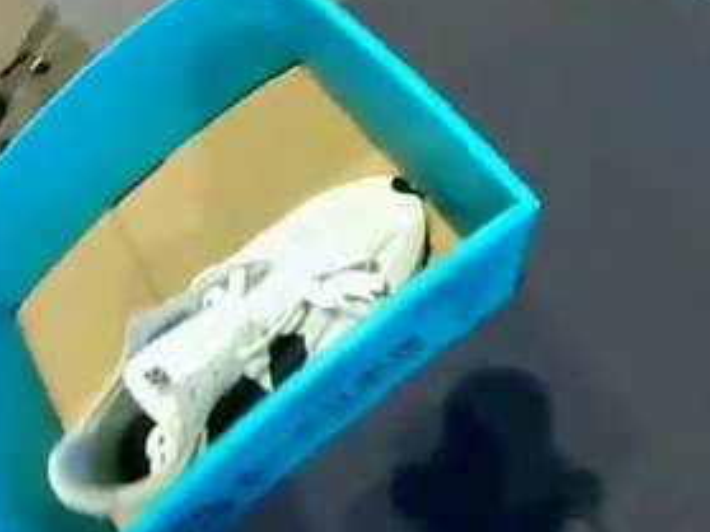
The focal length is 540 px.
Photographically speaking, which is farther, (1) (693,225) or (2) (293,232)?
(1) (693,225)

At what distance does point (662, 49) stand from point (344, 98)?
0.290 m

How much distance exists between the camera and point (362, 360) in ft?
0.858

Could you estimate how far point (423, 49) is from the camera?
45.7 cm

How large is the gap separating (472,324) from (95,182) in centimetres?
34.3

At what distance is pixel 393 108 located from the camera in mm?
323

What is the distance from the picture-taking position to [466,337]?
36.4cm

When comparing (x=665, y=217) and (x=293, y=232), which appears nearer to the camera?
(x=293, y=232)

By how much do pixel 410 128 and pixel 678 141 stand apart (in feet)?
0.780

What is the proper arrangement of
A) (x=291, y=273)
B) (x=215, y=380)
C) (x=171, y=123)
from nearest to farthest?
1. (x=215, y=380)
2. (x=291, y=273)
3. (x=171, y=123)

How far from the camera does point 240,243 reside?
420 mm

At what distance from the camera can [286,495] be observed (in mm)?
357

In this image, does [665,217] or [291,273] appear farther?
[665,217]

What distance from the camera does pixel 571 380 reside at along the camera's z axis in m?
0.340

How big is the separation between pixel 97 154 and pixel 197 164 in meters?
0.091

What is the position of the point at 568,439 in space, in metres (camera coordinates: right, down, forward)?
(0.143, 0.115, 0.328)

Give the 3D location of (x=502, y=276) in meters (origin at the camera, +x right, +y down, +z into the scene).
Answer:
(0.085, 0.005, 0.304)

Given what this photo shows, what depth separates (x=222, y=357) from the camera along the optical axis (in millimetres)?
291

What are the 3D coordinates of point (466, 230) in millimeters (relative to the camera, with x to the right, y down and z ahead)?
(74, -25, 359)

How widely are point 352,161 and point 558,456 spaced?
0.883 ft

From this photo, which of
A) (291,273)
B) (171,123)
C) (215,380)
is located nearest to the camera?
(215,380)

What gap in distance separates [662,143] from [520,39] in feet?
0.517

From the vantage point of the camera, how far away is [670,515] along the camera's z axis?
294 mm
